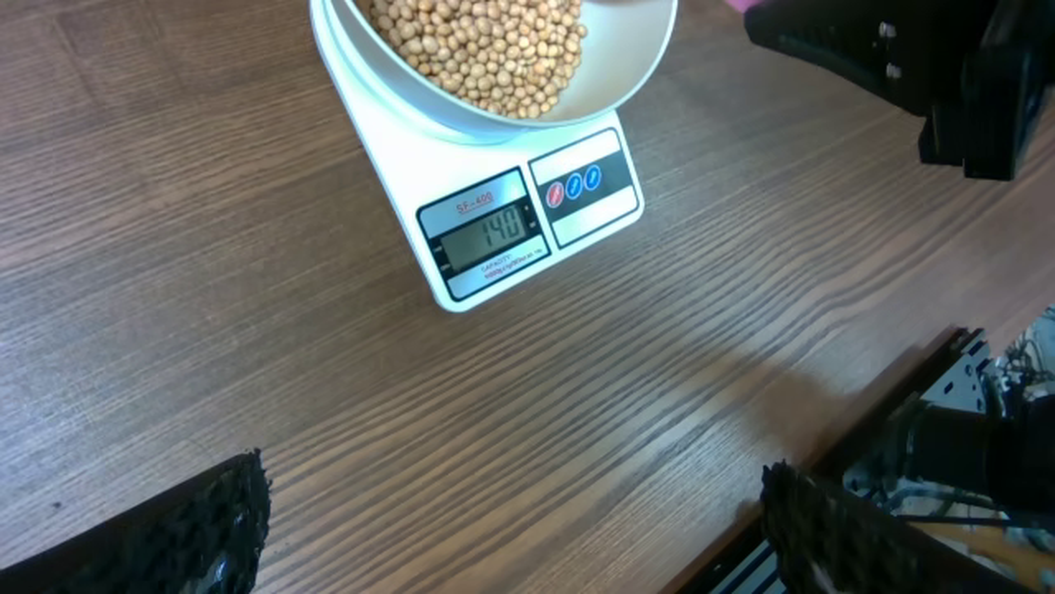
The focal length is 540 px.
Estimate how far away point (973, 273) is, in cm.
53.2
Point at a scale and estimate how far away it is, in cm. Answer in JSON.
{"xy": [506, 200], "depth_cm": 30.2}
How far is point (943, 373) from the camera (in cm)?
47.0
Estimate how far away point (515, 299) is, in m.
0.324
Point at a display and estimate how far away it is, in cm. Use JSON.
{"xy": [492, 231], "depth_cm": 29.9}
